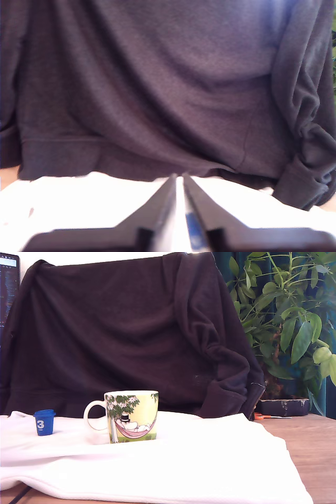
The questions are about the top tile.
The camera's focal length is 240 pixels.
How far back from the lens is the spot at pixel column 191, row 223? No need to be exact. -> 0.10 m.
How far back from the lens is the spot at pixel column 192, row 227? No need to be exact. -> 0.10 m.
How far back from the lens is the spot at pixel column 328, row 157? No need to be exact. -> 0.52 m.
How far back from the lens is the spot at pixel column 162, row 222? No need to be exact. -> 0.09 m.
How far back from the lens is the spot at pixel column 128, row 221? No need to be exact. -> 0.08 m.
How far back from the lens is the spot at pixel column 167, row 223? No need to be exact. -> 0.10 m.
